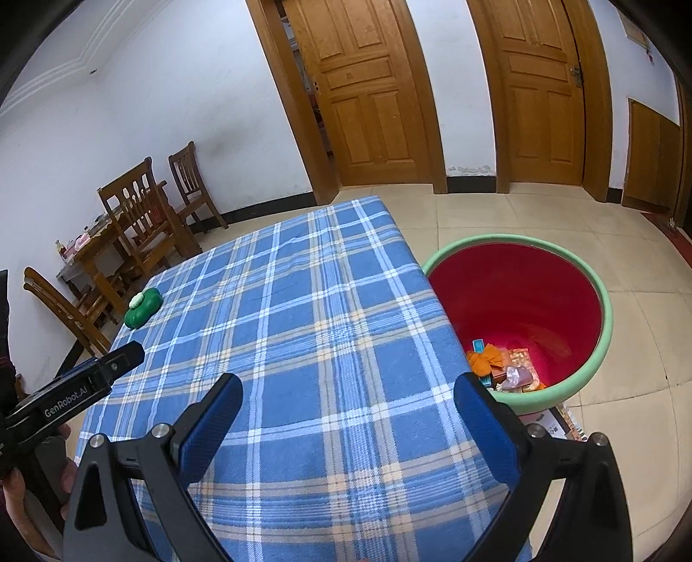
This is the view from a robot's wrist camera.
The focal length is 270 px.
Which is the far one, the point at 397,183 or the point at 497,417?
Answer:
point at 397,183
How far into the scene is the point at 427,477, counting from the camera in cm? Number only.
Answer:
13.7
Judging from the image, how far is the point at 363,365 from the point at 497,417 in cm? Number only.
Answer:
14.9
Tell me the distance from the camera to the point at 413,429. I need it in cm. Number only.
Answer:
16.5
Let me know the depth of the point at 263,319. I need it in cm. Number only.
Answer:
29.6
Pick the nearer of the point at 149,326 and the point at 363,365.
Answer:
point at 363,365
